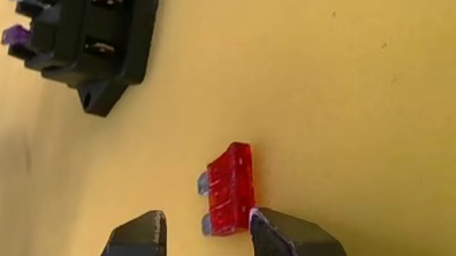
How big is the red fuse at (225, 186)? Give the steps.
Real span ≈ 1.8 cm
Endpoints: (224, 153), (228, 235)
Span in pixels = √((228 − 224)² + (235 − 153)²) = 82 px
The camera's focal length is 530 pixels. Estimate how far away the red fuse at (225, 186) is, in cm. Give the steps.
Depth = focal length × real span / span in pixels = 530 × 1.8 / 82 = 11.6 cm
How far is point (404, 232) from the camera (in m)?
0.077
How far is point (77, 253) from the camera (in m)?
0.192
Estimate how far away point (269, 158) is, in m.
0.107
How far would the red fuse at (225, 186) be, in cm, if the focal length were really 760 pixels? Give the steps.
Depth = focal length × real span / span in pixels = 760 × 1.8 / 82 = 16.7 cm
